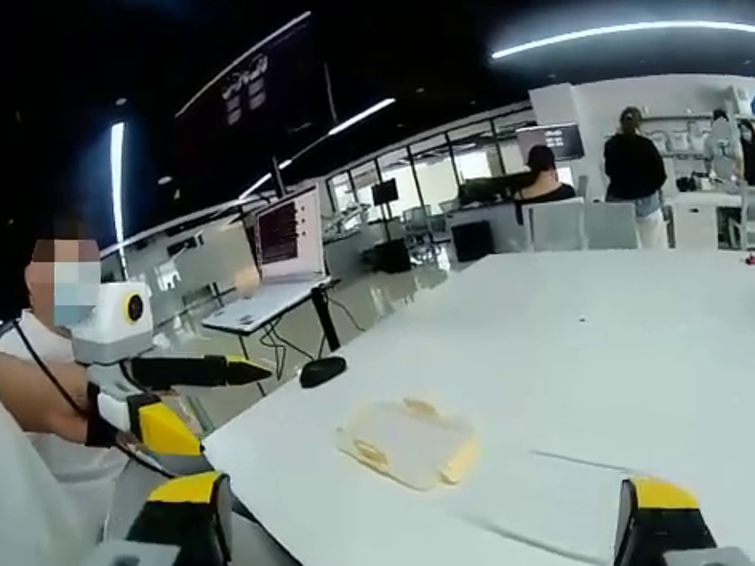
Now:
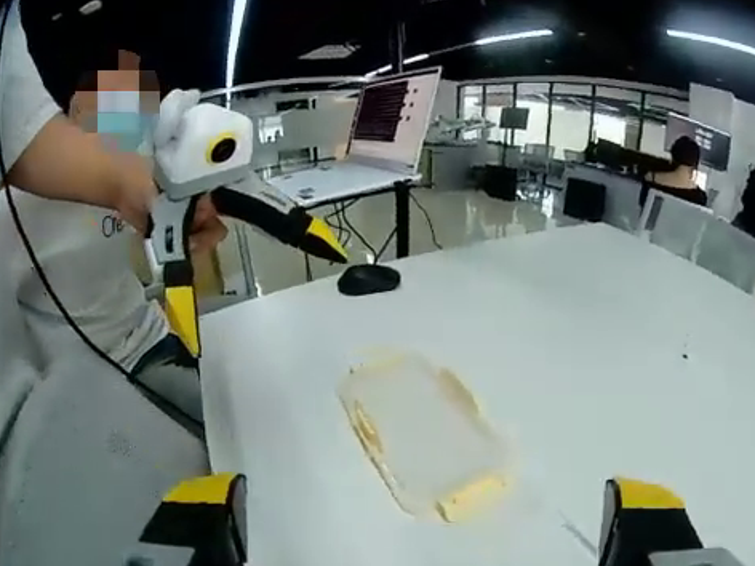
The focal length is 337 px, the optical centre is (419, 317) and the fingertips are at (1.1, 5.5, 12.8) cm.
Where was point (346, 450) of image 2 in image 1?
[360, 476]
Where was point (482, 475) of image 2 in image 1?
[462, 446]
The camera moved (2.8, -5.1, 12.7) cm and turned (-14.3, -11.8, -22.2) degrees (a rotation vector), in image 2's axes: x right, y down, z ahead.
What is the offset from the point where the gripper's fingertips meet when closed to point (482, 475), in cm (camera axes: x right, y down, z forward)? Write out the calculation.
Match in image 1: (462, 446)
Lens distortion: significant, but it mostly cancels in the depth
With the camera's turn undone = (462, 446) rotated by (14.3, 11.8, 22.2) degrees = (493, 380)
Shift in y = 380 − 475 = -95 px
Pixels from centre = 380 − 317 = 63 px
Depth = (focal length × move down − pixels from centre × move ahead) ÷ shift = (337 × (-5.1) − 63 × 12.7) ÷ (-95) = (-1718.7 − 800.1) ÷ (-95) = -2518.8 ÷ (-95) = 26.5 cm
Right of the camera ≈ 5.4 cm
Down from the camera ≈ 13.7 cm
Offset = (right, down, depth) − fingertips = (5.4, 13.7, 26.5) − (1.1, 5.5, 12.8) = (4.3, 8.2, 13.7) cm
Between the fingers? no
